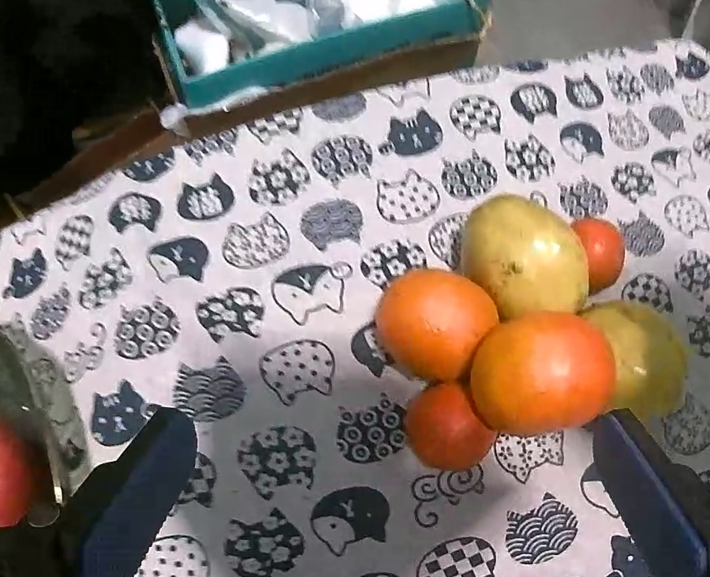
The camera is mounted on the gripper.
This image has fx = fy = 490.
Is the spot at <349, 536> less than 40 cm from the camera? yes
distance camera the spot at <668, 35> Depth: 100.4 cm.
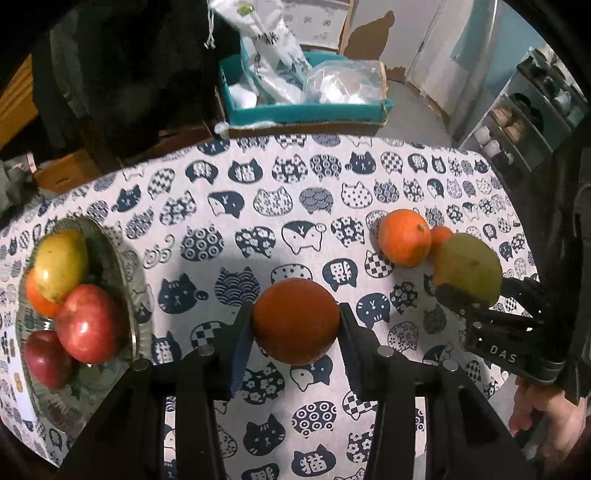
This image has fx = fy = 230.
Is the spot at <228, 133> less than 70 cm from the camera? yes
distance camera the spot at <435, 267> Depth: 18.4 cm.
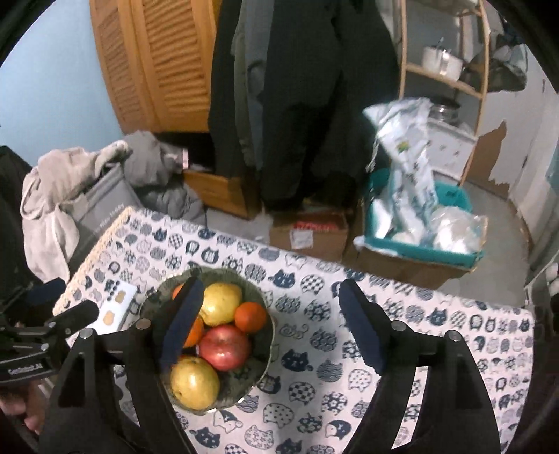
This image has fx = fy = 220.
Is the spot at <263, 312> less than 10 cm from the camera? no
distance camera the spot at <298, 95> Depth: 38.9 cm.
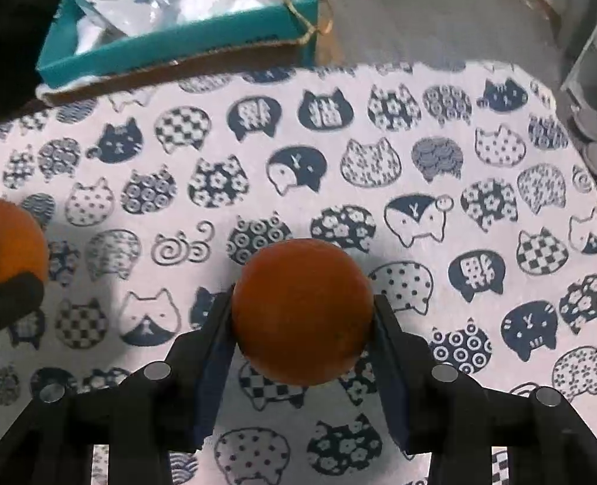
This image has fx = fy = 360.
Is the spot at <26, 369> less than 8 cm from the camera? no
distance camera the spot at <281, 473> Depth: 16.9 cm.
